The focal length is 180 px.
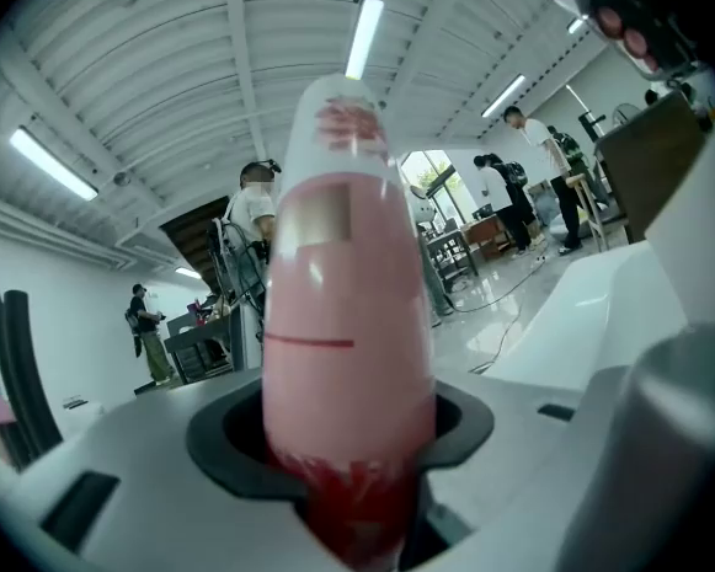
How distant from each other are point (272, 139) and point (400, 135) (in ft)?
7.897

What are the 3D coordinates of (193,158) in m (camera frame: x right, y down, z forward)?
(-2.061, -1.626, 1.509)

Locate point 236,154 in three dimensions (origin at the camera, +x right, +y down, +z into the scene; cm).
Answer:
(-163.2, -181.2, 187.0)

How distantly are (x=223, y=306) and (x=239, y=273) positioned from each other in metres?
1.551

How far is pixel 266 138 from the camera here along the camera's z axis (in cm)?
188.2

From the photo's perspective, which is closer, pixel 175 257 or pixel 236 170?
pixel 236 170

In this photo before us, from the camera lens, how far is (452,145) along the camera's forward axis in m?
3.438

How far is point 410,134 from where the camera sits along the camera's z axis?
116.97 inches

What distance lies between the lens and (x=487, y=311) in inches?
59.72

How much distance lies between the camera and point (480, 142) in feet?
12.093

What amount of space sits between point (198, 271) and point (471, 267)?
4.968m

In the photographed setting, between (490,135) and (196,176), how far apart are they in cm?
648.7

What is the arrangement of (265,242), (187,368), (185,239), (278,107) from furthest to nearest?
(185,239) → (187,368) → (278,107) → (265,242)

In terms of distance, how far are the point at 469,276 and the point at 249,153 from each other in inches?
149.33

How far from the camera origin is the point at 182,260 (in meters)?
3.103

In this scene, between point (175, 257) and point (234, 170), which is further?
point (175, 257)

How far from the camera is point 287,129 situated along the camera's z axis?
1.906 metres

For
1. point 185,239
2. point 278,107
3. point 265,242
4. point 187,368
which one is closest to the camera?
point 265,242

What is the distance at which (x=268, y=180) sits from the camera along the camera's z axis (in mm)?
953

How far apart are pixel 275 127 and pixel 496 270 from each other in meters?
3.657

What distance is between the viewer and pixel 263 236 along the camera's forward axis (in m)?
0.823

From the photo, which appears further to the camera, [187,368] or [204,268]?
[204,268]

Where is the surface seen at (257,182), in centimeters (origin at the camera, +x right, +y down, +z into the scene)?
(-58.2, -61.2, 90.3)
